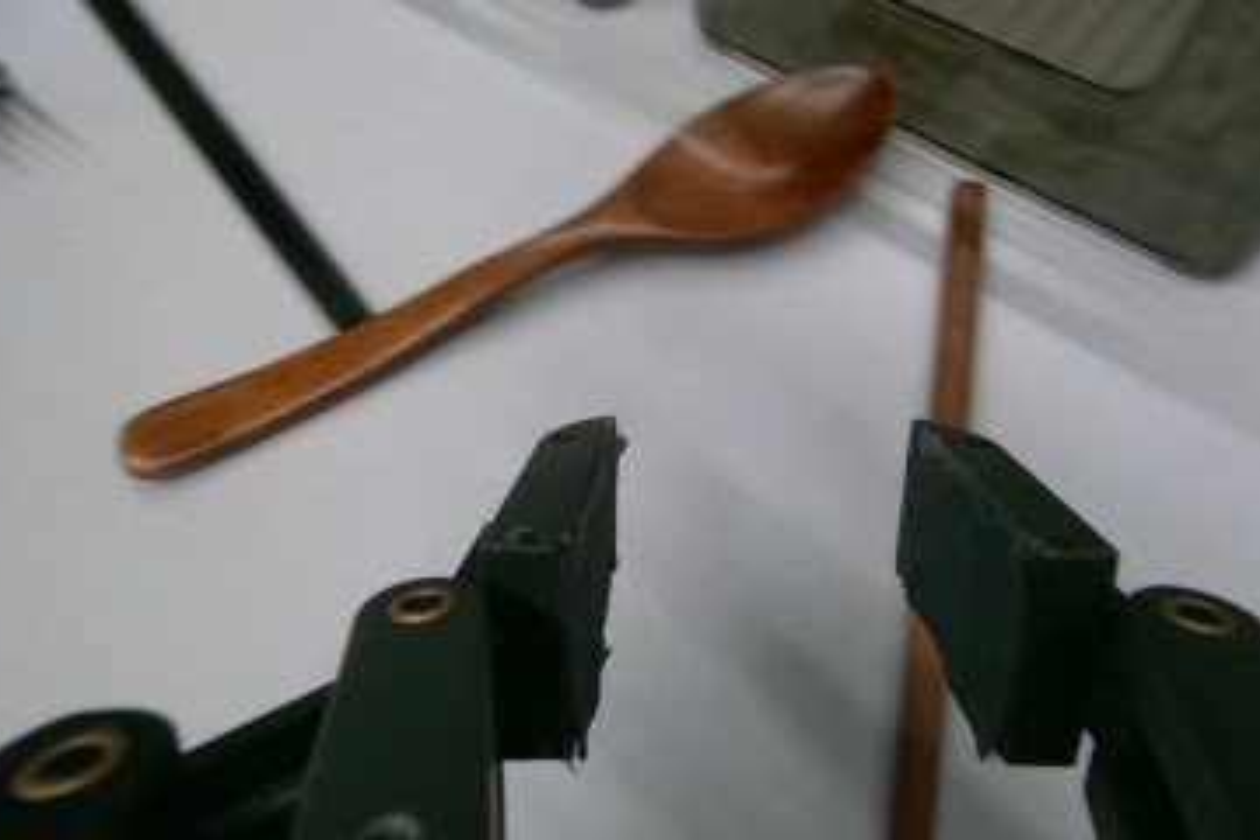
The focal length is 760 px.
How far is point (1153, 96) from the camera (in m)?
0.143
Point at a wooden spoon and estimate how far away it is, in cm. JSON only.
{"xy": [771, 155], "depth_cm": 17.0}
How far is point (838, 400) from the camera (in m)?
0.152
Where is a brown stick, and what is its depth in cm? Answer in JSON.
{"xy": [918, 719], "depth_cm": 12.2}
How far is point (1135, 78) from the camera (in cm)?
14.3
